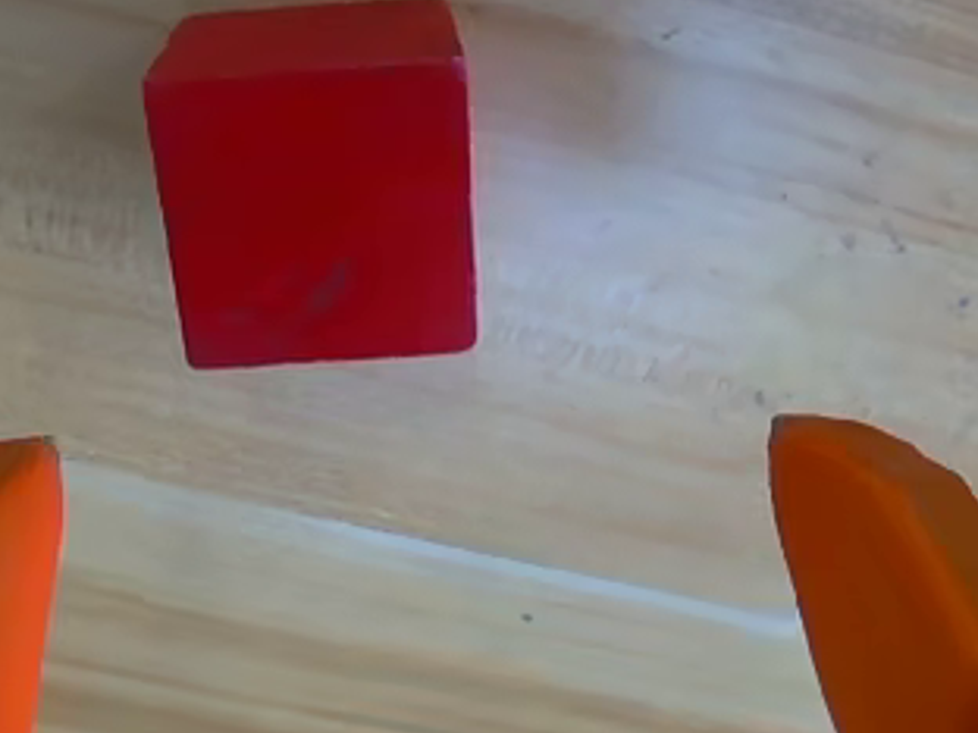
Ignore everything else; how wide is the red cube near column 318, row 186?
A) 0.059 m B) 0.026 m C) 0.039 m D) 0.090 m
C)
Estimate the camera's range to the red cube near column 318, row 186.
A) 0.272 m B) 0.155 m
B)
